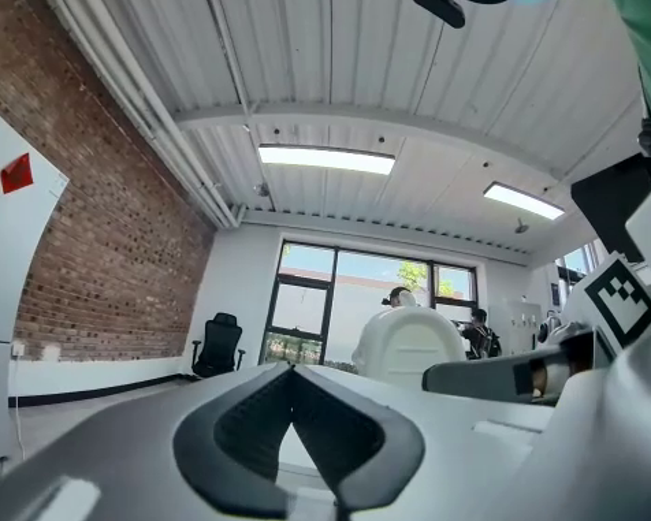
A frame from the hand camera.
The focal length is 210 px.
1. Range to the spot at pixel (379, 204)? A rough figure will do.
9 ft
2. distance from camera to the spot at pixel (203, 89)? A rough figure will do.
4 ft
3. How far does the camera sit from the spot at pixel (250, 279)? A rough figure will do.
10 ft
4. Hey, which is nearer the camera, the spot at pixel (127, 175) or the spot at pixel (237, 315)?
The spot at pixel (127, 175)
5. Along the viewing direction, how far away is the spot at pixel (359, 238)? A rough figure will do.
10 ft
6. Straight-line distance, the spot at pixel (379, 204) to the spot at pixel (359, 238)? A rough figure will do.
2 ft
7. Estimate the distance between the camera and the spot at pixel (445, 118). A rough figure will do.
5 ft
